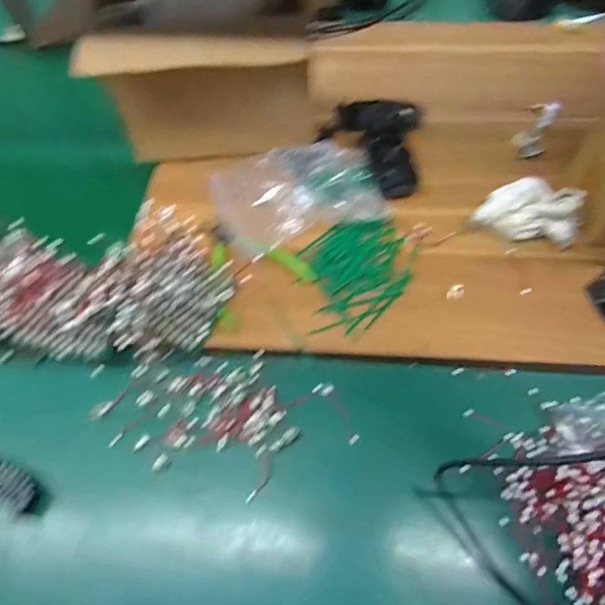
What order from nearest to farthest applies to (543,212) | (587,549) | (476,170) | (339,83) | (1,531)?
(587,549) → (1,531) → (543,212) → (476,170) → (339,83)

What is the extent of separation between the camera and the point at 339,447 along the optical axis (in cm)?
48.7

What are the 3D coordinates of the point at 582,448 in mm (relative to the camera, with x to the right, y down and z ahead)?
(254, 132, 406)

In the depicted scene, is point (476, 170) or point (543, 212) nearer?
point (543, 212)

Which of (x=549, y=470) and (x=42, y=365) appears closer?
(x=549, y=470)

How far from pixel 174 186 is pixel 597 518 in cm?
58.9

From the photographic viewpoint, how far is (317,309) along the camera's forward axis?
482 mm

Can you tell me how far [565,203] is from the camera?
463 mm

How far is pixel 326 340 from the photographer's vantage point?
0.464 m

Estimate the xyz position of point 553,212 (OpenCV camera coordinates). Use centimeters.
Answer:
(26.2, -9.4, 46.9)

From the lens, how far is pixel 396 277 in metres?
0.488

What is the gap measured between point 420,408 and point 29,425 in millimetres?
391

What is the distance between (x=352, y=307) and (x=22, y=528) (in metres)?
0.363

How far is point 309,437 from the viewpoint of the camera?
1.639ft

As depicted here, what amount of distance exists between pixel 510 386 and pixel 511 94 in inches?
16.41

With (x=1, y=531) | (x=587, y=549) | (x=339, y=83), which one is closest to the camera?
(x=587, y=549)

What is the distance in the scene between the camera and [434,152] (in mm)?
600

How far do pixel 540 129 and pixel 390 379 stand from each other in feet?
1.256

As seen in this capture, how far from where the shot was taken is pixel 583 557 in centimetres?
36.5

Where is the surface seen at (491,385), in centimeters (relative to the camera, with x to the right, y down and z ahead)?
(19.0, 8.3, 45.4)

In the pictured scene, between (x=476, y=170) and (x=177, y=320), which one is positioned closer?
(x=177, y=320)

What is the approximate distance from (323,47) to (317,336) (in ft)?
1.520

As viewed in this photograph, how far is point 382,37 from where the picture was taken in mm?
717
